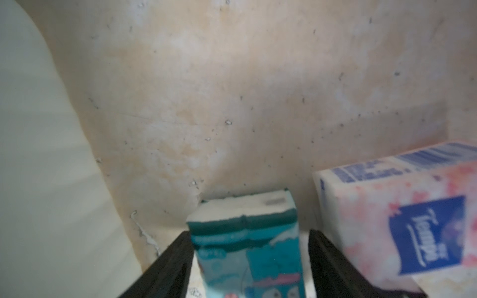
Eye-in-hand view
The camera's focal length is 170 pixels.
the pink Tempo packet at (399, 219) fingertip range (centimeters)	7.3
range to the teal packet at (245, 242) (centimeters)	7.6
